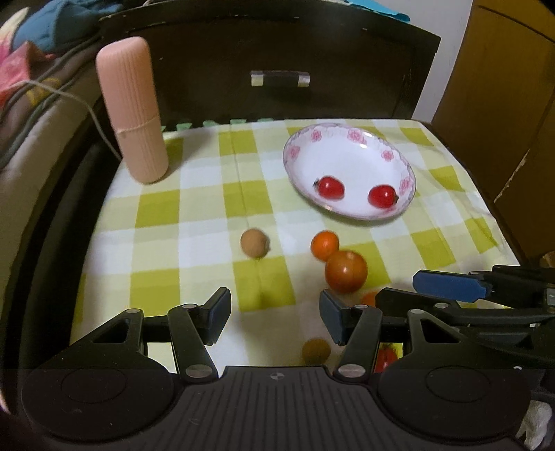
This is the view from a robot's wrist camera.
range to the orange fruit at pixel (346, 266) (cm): 23
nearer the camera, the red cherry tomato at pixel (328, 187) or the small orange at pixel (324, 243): small orange
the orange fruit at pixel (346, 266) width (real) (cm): 4
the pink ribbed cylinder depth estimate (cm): 18
